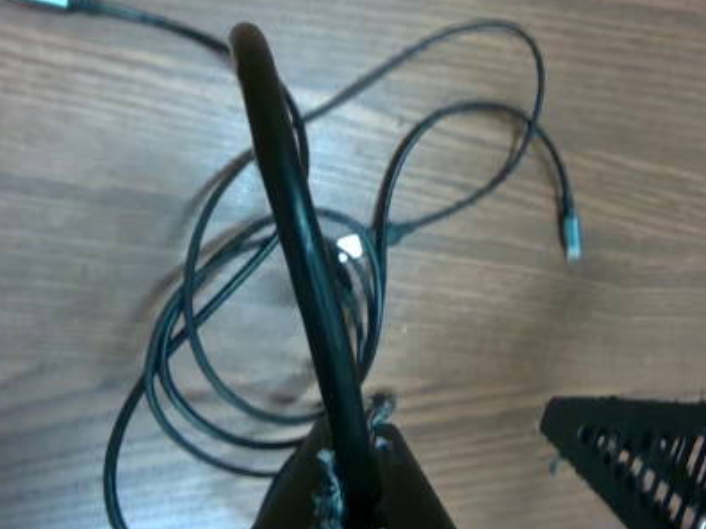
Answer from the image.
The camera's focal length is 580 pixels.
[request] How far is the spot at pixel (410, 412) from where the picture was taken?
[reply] About 35.8cm
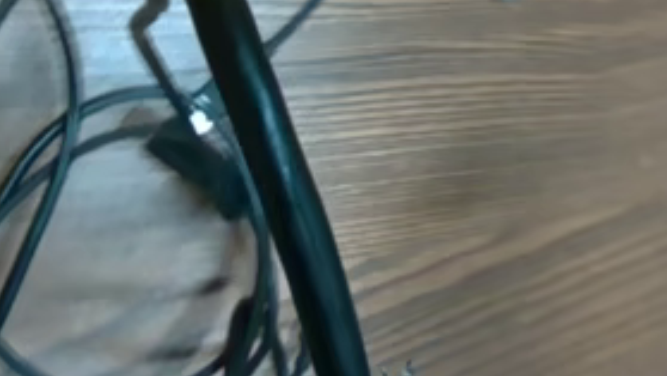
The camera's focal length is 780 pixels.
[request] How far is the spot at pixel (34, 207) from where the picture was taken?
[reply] About 29.9cm
